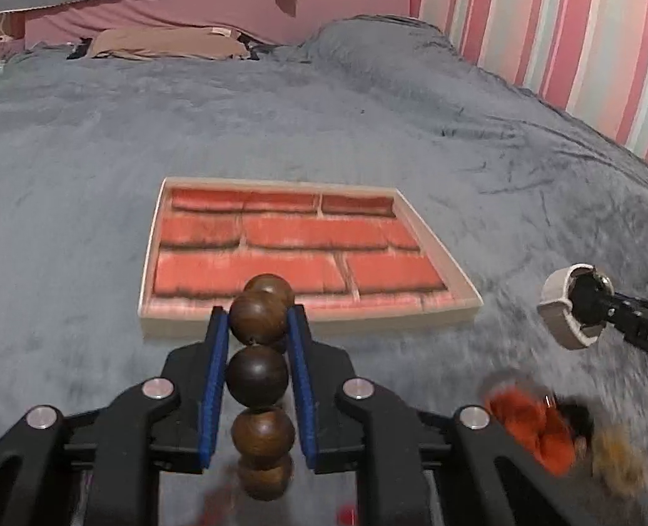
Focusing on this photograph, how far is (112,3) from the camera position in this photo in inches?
47.85

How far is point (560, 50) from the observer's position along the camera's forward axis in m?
1.104

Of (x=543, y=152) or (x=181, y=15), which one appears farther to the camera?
(x=181, y=15)

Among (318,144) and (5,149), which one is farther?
(318,144)

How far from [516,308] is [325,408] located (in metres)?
0.440

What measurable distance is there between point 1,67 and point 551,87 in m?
2.248

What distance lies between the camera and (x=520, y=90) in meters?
1.230

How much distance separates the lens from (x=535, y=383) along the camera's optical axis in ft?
1.134

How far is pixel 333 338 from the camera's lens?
0.348m

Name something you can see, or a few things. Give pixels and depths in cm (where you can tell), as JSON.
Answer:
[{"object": "bed", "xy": [4, 211], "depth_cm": 36.3}, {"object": "bead bracelet", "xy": [259, 377]}]

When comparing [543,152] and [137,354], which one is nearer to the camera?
[137,354]

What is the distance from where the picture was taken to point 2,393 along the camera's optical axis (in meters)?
0.206

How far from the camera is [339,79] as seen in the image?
4.248ft

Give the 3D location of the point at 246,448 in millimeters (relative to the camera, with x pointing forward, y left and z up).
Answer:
(97, 19, -52)

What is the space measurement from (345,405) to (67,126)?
777 millimetres

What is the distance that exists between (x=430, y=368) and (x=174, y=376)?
0.299 metres

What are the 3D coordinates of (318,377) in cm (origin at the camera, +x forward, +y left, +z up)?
(8.7, 0.1, -2.7)

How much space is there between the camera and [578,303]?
254mm
